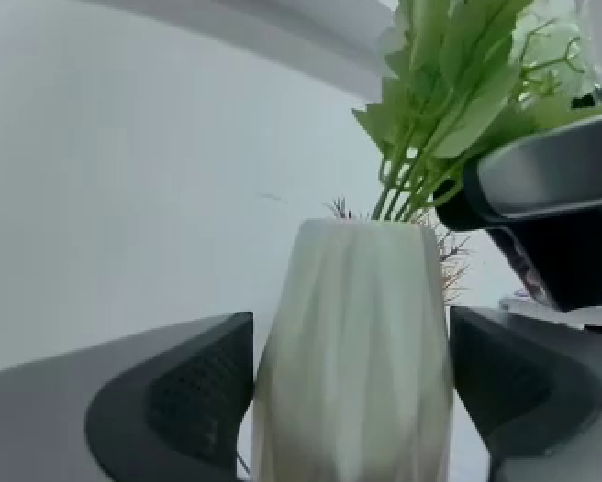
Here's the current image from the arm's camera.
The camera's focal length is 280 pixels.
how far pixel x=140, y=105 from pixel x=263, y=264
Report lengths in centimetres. They're about 34.7 centimetres apart.
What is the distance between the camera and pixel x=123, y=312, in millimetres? That's 416 millimetres.
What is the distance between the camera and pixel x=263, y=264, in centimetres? Looks like 51.9 centimetres.
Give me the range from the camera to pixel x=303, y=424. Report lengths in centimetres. Depth: 6.7 centimetres.
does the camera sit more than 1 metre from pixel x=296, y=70 Nope
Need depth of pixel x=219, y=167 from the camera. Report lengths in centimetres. Pixel x=219, y=167 sits about 47.7 centimetres away.
